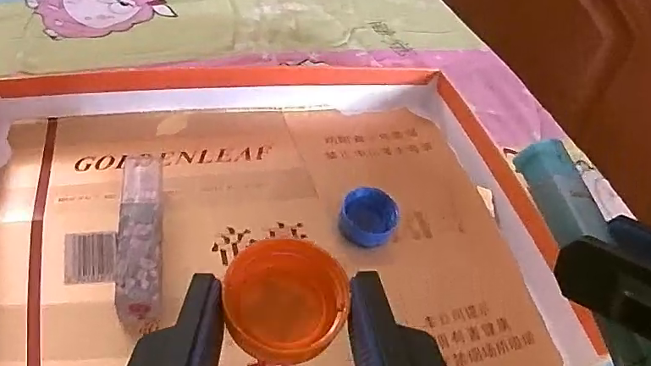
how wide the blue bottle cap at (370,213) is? about 3.0cm
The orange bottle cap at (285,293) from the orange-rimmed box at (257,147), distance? about 19.3cm
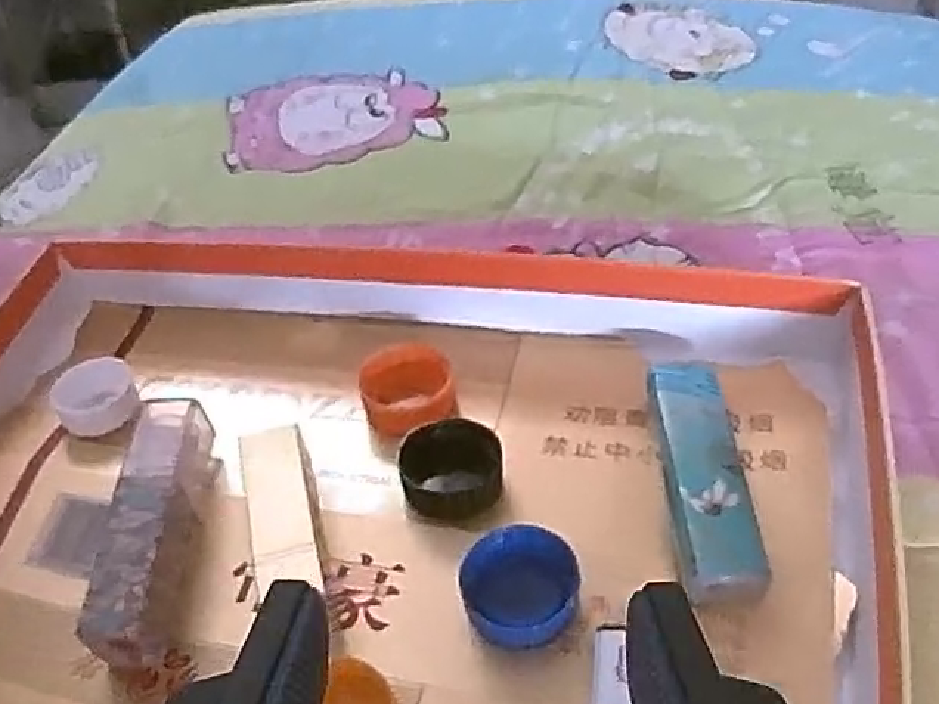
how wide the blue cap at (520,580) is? about 3.0cm
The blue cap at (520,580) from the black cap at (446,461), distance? about 5.0cm
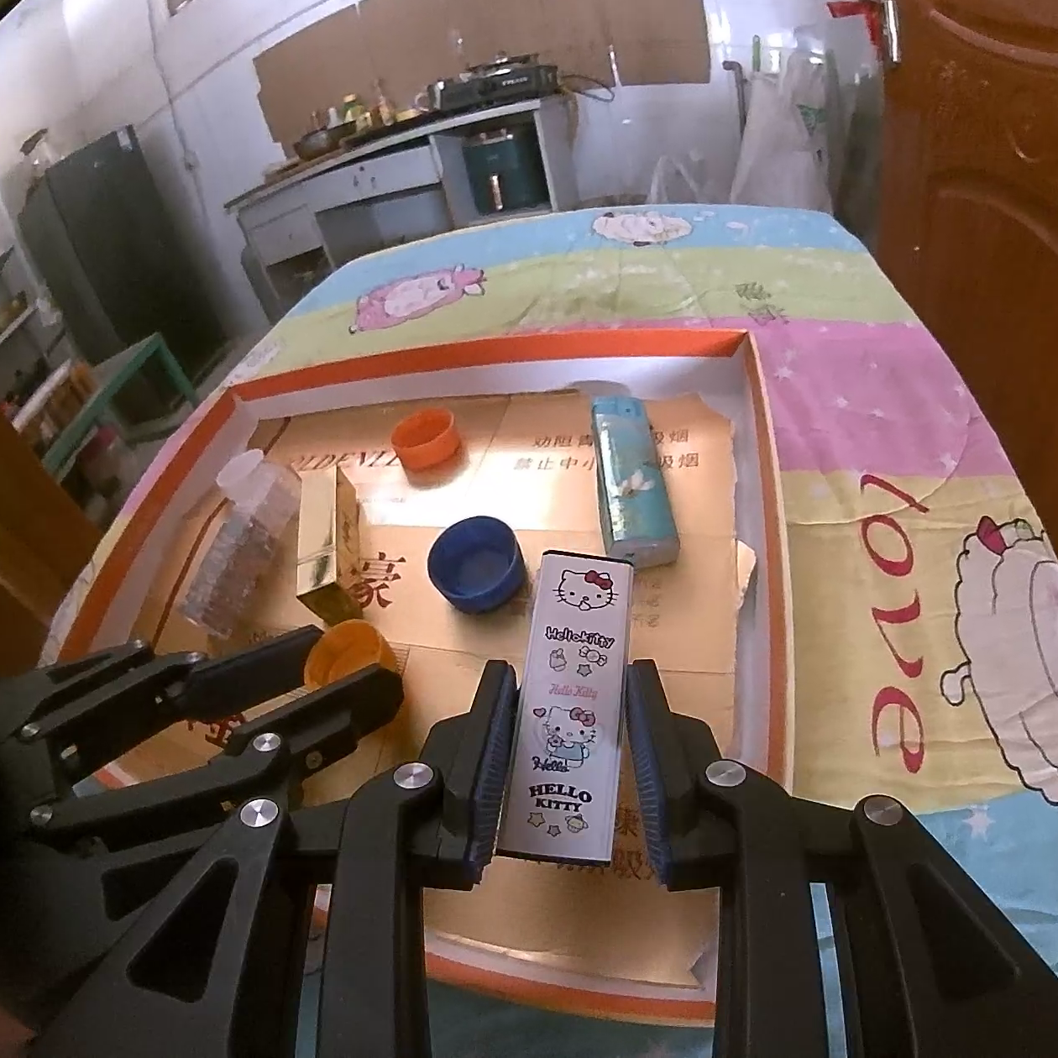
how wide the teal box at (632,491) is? about 2.2cm
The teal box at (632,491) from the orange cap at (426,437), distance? about 10.8cm
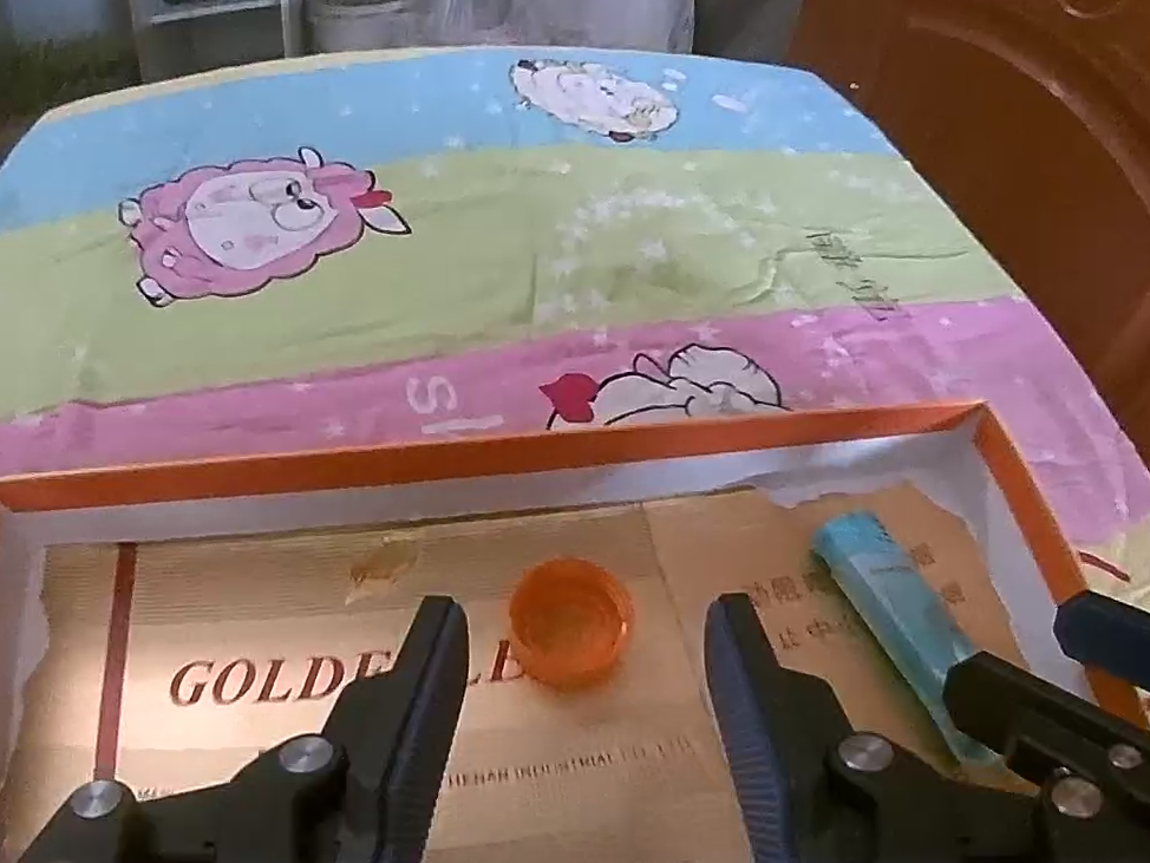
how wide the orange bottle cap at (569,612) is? about 2.9cm
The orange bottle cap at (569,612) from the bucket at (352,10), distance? about 152.9cm
